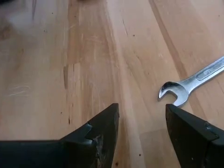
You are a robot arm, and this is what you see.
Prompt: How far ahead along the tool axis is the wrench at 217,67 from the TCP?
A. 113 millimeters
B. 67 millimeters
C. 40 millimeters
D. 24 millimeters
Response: D

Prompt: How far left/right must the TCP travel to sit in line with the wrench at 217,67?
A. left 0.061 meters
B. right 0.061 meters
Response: B

